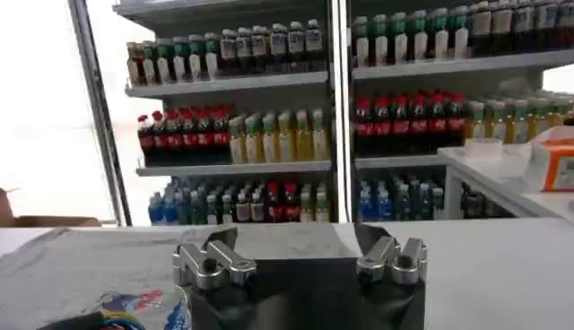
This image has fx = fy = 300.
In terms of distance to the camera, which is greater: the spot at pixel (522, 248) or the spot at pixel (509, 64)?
spot at pixel (509, 64)
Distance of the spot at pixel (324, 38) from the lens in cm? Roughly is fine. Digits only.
120
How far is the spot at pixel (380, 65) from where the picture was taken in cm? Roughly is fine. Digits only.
118
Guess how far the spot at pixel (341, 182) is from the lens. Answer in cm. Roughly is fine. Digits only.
117
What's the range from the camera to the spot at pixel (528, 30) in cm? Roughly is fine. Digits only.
109
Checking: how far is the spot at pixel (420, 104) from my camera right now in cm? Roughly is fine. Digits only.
118
